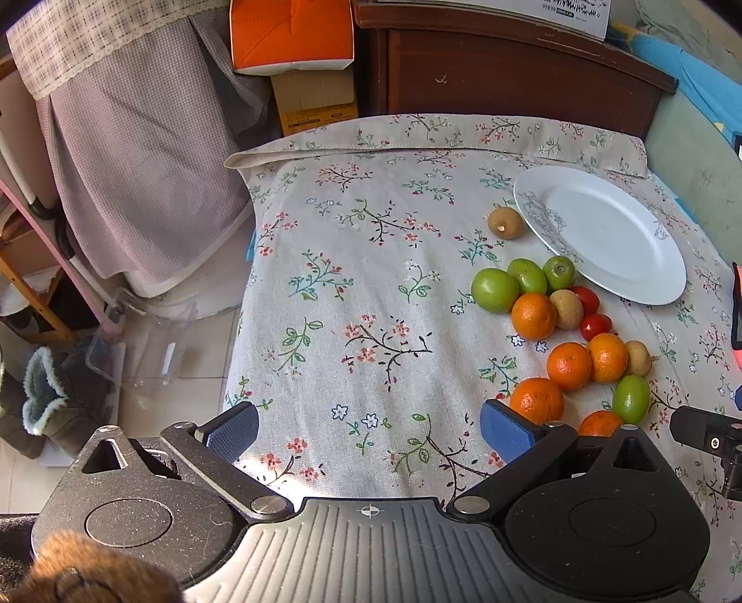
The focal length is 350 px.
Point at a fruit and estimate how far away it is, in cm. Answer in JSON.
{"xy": [495, 291], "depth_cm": 22.0}
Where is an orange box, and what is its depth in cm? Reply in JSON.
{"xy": [277, 36], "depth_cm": 33.4}
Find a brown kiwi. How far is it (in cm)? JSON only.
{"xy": [506, 222], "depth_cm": 26.3}
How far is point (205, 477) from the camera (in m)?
0.068
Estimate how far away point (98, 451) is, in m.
0.066
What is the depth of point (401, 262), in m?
0.265
